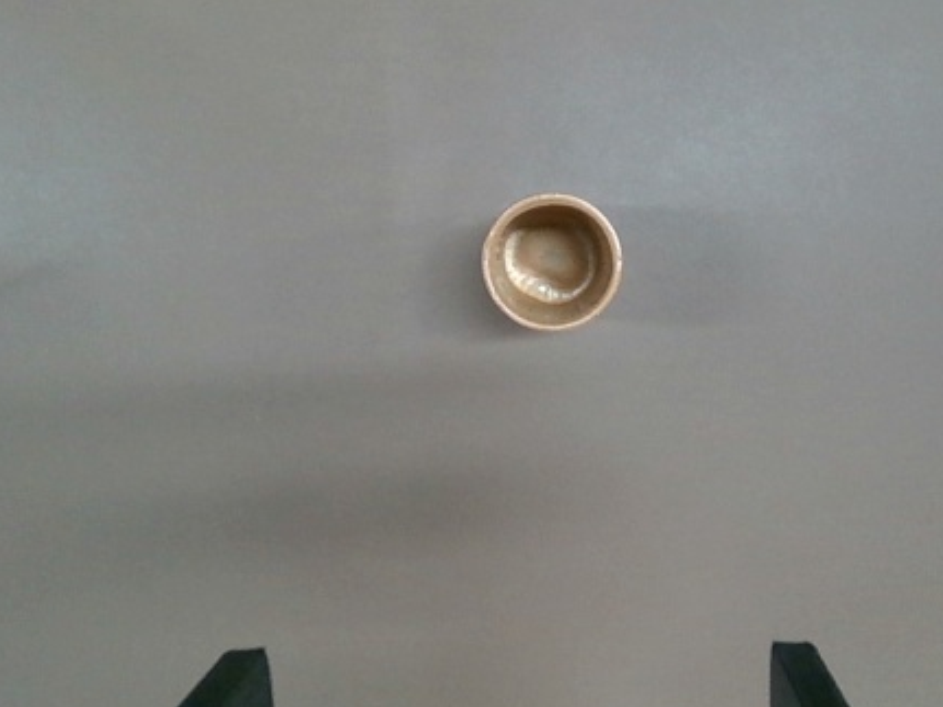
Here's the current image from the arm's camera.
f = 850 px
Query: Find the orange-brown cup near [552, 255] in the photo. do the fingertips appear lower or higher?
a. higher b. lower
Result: b
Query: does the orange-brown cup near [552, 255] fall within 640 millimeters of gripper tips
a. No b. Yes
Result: b
